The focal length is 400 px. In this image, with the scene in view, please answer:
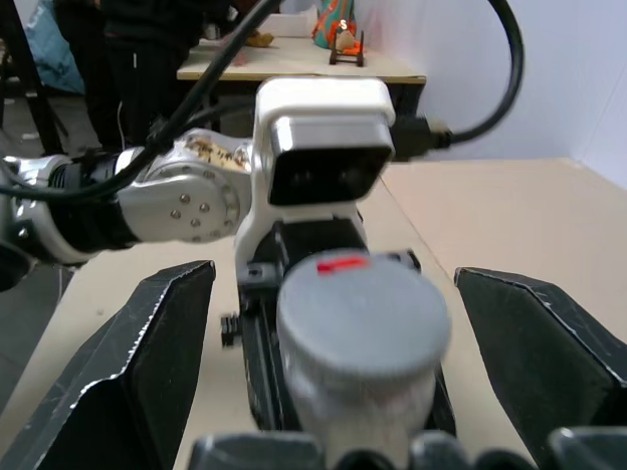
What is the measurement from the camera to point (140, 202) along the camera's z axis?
21.3cm

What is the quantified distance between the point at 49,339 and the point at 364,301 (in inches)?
13.85

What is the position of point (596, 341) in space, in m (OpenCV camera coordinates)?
(0.046, 0.017, 0.065)

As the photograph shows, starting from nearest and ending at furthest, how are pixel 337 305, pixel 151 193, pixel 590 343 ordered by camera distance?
pixel 590 343 → pixel 337 305 → pixel 151 193

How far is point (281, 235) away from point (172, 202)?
0.283ft

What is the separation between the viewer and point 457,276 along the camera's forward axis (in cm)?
11.0

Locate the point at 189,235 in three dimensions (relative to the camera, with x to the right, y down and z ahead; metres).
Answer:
(-0.072, 0.000, 0.229)

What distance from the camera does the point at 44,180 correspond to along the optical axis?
0.724 feet

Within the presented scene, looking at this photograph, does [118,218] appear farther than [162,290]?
Yes

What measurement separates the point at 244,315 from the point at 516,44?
0.457ft

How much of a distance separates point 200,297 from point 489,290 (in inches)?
2.60

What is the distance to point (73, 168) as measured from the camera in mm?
223

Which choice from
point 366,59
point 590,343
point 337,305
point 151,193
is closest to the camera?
point 590,343

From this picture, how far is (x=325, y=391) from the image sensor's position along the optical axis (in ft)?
0.296

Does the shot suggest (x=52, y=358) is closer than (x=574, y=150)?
Yes

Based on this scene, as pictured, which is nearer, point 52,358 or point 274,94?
point 274,94

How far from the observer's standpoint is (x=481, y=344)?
93 mm

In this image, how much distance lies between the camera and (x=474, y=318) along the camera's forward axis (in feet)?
0.311

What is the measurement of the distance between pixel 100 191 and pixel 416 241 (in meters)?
0.400

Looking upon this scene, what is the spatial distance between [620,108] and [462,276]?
82.9cm

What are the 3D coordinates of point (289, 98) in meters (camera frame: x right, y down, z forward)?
(-0.008, -0.044, 0.130)

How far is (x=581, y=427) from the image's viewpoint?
0.065 meters

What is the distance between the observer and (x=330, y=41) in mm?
1320
